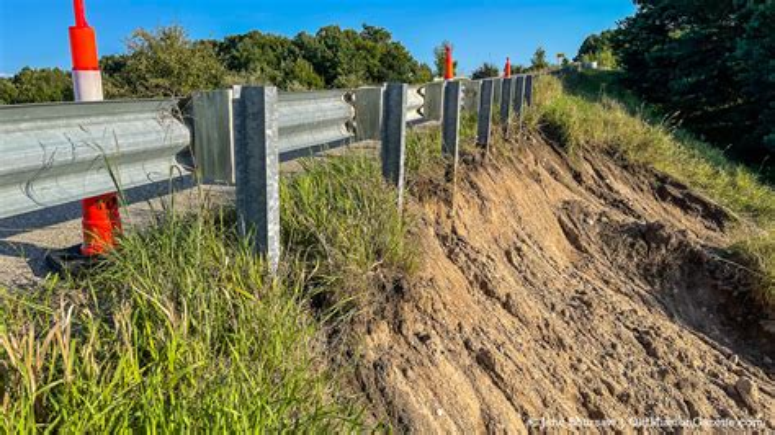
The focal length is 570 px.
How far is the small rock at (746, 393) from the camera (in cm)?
428.5
